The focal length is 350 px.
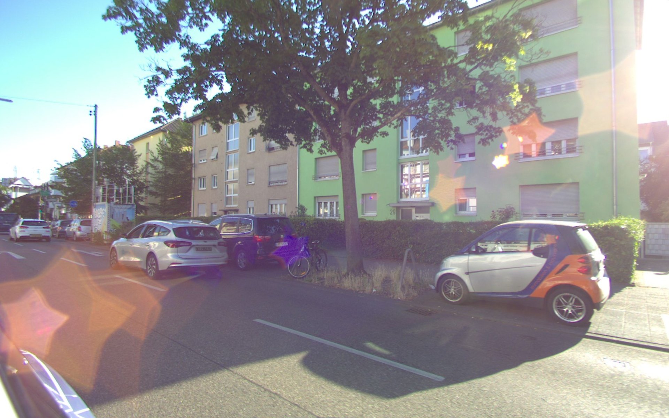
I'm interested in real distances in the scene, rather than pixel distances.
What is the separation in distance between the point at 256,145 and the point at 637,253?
2637 centimetres

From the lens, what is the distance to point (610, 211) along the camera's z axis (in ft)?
45.6

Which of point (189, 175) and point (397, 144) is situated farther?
point (189, 175)

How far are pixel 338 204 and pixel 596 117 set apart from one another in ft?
46.4

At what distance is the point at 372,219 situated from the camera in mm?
21402

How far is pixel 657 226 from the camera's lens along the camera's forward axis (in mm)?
12922

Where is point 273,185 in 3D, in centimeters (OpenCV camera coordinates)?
(-460, -176, 2845)

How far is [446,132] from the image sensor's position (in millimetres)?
11264

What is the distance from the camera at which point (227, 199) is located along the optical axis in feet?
108

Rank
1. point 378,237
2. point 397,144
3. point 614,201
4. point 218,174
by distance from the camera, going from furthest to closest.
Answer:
point 218,174, point 397,144, point 614,201, point 378,237

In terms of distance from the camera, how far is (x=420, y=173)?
2299cm

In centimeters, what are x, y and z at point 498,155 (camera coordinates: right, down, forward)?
(816, -247, 1673)

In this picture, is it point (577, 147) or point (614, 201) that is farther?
point (577, 147)

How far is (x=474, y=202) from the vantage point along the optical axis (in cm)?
1782

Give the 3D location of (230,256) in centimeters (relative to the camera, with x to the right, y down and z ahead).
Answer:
(-242, 116, 855)

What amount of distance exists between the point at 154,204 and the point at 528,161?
4113 centimetres

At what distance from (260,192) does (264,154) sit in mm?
3073

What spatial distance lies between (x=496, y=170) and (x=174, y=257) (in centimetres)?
1488

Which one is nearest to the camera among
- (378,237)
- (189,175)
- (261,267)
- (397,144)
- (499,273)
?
(499,273)

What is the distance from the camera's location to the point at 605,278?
4.96 metres

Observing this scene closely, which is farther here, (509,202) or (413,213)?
(413,213)

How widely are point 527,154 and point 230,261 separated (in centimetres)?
1485

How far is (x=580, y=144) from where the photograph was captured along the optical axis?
14644mm
